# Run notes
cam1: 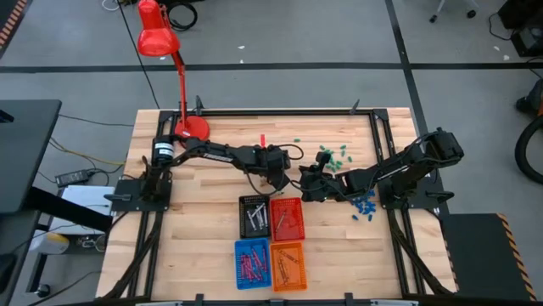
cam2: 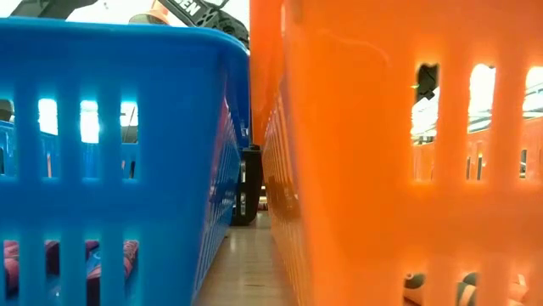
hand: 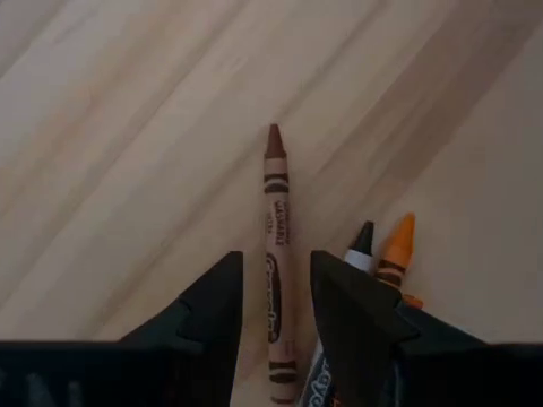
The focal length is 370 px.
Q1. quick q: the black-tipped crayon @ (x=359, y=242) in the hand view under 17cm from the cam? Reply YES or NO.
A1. YES

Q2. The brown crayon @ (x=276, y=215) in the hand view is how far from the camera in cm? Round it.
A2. About 12cm

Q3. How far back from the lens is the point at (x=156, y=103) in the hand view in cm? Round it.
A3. About 13cm

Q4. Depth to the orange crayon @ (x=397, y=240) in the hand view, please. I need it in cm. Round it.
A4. About 12cm

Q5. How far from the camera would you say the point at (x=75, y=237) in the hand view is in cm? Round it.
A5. About 13cm

